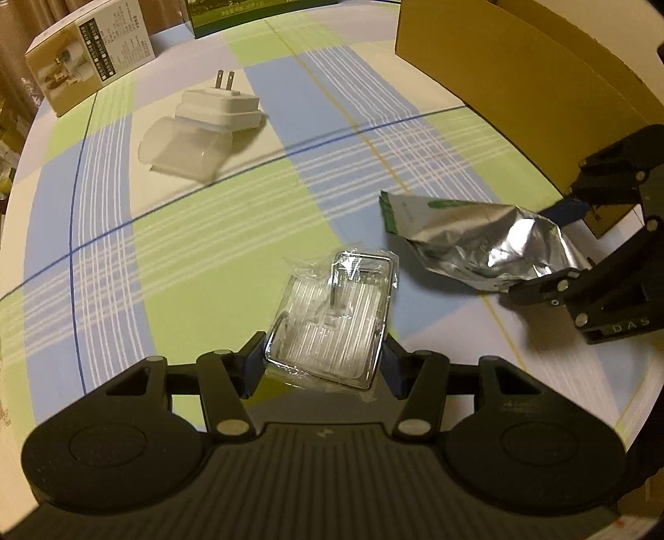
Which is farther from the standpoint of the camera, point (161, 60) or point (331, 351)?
point (161, 60)

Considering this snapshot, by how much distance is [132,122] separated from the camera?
27.8cm

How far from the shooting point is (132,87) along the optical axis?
1.023ft

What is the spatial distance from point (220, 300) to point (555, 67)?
327 mm

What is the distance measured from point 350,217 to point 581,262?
0.560ft

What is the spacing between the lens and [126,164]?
0.25 meters

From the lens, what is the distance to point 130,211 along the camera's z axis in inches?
8.92

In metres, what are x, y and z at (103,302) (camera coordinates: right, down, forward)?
(-0.169, 0.029, 0.192)

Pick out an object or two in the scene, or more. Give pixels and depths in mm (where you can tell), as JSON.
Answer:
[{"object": "checked cloth", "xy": [233, 232], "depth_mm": 218}, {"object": "brown cardboard box", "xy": [518, 70], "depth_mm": 203}, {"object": "white plug adapter", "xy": [219, 110], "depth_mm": 216}, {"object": "retail box", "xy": [89, 52]}]

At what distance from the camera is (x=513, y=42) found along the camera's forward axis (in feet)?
0.61

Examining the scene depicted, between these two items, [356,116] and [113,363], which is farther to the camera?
[356,116]

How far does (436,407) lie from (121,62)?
1.717 ft

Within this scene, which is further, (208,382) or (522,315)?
(522,315)

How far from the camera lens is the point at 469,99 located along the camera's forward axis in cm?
28.2

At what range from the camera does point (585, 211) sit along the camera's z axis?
0.513 ft

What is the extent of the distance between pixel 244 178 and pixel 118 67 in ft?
1.09

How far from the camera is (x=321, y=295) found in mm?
160

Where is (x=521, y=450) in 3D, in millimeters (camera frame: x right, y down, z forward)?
(40, 38, 45)
